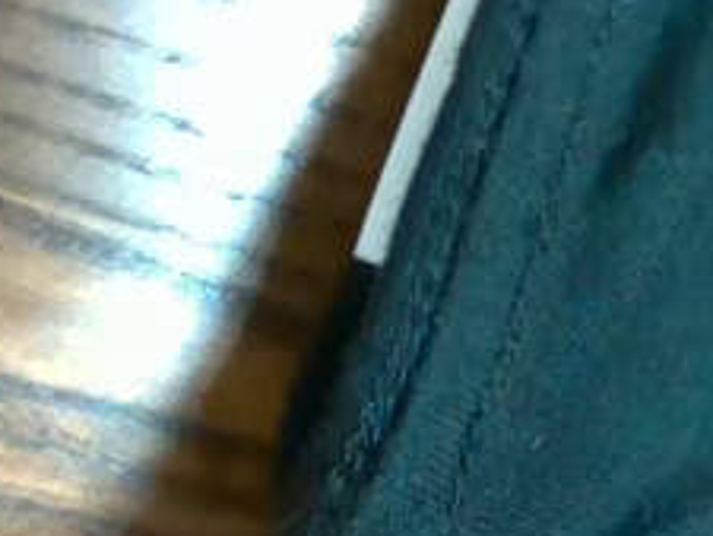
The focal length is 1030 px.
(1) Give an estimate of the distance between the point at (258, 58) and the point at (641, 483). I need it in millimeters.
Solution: 56
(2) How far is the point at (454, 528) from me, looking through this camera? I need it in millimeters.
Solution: 95
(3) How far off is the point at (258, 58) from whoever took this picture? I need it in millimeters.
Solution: 92
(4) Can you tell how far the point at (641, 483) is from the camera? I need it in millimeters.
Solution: 103
